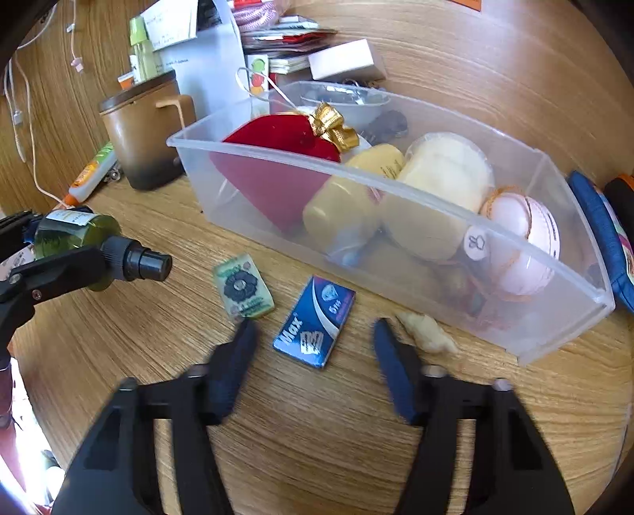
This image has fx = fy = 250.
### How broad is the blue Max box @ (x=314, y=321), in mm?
27 mm

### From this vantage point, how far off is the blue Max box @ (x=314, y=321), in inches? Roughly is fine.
5 in

